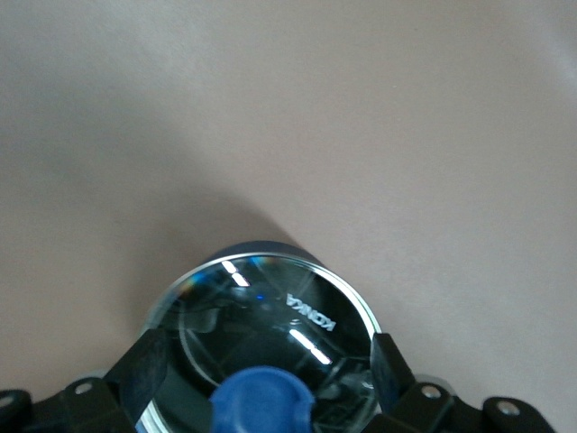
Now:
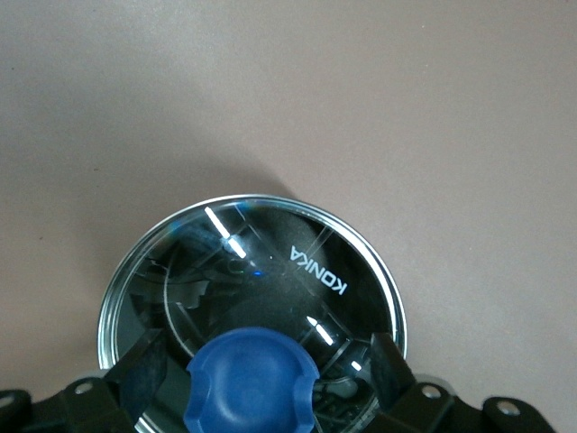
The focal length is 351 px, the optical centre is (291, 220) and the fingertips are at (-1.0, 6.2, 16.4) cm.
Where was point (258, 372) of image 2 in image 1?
[265, 399]
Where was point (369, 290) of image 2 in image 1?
[354, 327]
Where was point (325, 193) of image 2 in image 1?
[317, 232]
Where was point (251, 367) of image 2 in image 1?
[260, 396]
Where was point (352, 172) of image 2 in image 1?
[338, 213]
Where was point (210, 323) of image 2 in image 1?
[222, 351]
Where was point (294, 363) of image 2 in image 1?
[293, 392]
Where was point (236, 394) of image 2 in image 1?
[249, 418]
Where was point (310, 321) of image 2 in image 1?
[305, 348]
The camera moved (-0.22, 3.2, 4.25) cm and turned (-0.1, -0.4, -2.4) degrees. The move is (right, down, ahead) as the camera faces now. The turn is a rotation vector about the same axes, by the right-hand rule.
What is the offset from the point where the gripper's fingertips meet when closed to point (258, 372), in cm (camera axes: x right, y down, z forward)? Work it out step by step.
Match in image 1: (265, 399)
Lens distortion: small
Without the rotation = (265, 399) rotated by (0.1, 0.4, 2.4) degrees = (260, 397)
Parallax in y = 397 - 372 = 25 px
Pixels from centre = 397 - 220 = 177 px
Depth = (focal length * move down - pixels from centre * move ahead) / parallax = (351 * 3.2 - 177 * 4.25) / 25 = (1123.2 - 752.25) / 25 = 370.95 / 25 = 14.8 cm
Right of the camera = (x - centre x) * depth / focal length = (258 - 291) * 14.8 / 351 = -1.4 cm
Down from the camera = (y - centre y) * depth / focal length = (372 - 220) * 14.8 / 351 = 6.4 cm
Offset = (right, down, depth) - fingertips = (-1.4, 6.4, 14.8) - (-1.0, 6.2, 16.4) = (-0.4, 0.2, -1.6) cm
Between the fingers? yes
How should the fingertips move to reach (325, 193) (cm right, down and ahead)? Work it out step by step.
Match in image 1: (317, 232)
Lens distortion: small
Without the rotation = (317, 232) rotated by (0.1, 0.4, 2.4) degrees = (319, 233)
Parallax in y = 233 - 193 = 40 px
Pixels from centre = 233 - 220 = 13 px
Depth = (focal length * move down - pixels from centre * move ahead) / parallax = (351 * 3.2 - 13 * 4.25) / 40 = (1123.2 - 55.25) / 40 = 1067.95 / 40 = 26.7 cm
Right of the camera = (x - centre x) * depth / focal length = (325 - 291) * 26.7 / 351 = 2.6 cm
Down from the camera = (y - centre y) * depth / focal length = (193 - 220) * 26.7 / 351 = -2.1 cm
Offset = (right, down, depth) - fingertips = (2.6, -2.1, 26.7) - (-1.0, 6.2, 16.4) = (3.6, -8.3, 10.3) cm
Between the fingers? no
